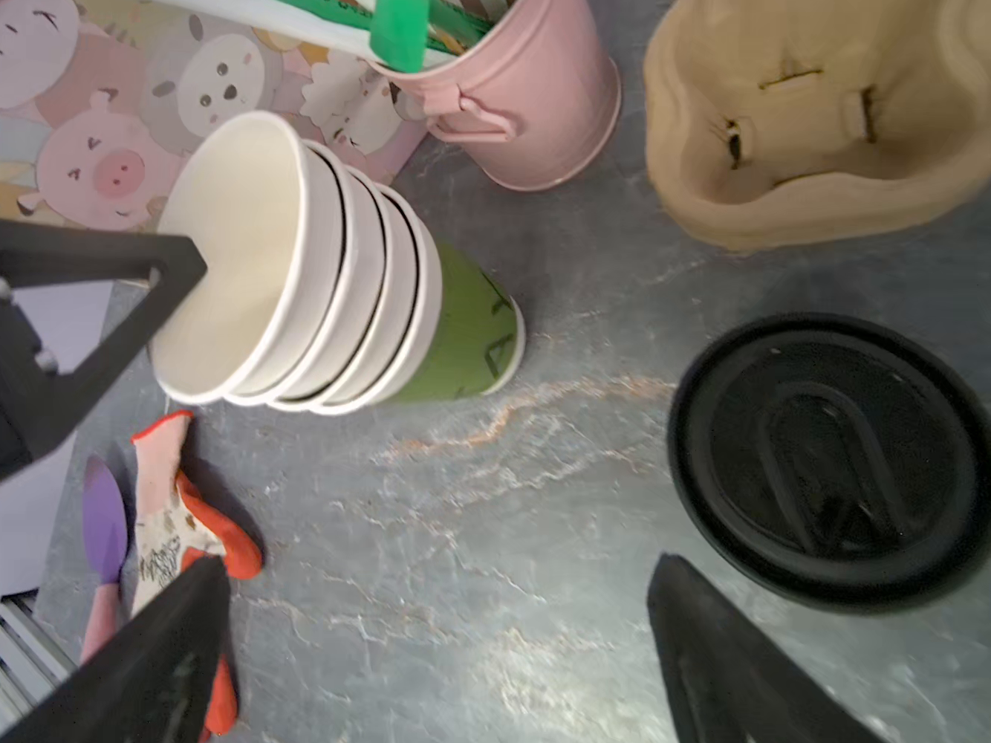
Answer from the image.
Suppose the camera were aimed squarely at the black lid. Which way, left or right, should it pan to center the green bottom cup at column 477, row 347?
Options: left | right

left

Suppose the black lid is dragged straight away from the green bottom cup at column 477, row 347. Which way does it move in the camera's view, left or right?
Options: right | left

right

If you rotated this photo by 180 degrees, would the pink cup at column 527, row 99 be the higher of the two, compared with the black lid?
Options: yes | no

no

